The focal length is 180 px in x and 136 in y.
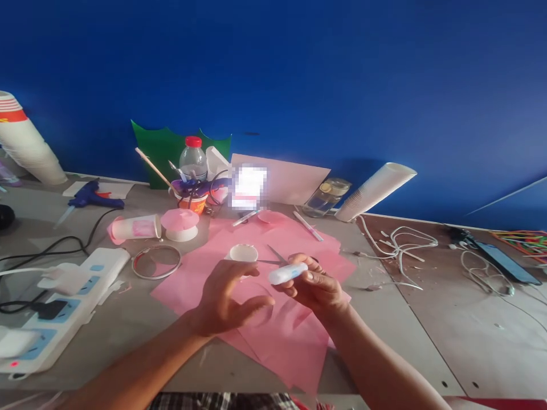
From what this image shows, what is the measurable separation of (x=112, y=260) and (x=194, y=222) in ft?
0.52

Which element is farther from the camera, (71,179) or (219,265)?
(71,179)

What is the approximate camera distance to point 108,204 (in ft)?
1.28

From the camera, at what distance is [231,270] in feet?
0.71

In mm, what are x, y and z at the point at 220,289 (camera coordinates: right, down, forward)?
(-62, 130, 203)

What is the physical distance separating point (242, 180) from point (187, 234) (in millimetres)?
223

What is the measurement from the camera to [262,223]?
1.614 feet

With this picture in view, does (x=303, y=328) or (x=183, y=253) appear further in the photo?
(x=183, y=253)

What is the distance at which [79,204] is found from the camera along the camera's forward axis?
0.37 metres

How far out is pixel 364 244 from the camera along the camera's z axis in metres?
0.54

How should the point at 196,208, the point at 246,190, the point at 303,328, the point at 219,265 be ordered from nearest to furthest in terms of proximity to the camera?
1. the point at 219,265
2. the point at 303,328
3. the point at 196,208
4. the point at 246,190

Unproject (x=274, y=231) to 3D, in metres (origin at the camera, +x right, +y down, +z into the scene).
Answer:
(-0.001, 0.092, 0.475)

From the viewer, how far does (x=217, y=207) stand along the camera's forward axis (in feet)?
1.64

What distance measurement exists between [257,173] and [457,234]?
0.74m

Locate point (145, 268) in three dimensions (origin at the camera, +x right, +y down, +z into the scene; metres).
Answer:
(-0.239, 0.158, 0.309)

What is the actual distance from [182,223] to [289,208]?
1.097 feet

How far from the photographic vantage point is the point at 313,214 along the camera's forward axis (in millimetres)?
604

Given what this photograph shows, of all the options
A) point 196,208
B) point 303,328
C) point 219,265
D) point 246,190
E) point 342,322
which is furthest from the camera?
point 246,190

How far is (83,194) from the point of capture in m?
0.38

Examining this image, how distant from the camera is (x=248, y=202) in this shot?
0.55 metres

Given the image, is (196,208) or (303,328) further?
(196,208)

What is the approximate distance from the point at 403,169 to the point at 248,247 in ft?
1.38

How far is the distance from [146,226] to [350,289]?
1.504 feet
